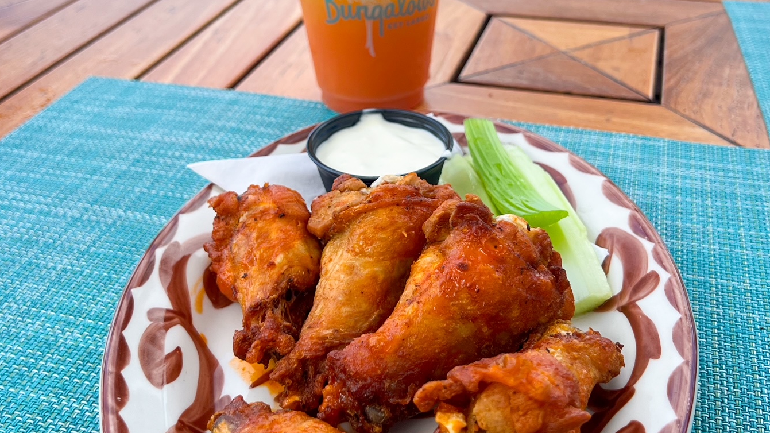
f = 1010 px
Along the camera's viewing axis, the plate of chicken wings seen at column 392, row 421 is 36.5 centimetres out.
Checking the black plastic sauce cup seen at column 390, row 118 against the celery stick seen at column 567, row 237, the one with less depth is the celery stick.
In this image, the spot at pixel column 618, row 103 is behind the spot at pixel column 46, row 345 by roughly 17.0 centimetres.
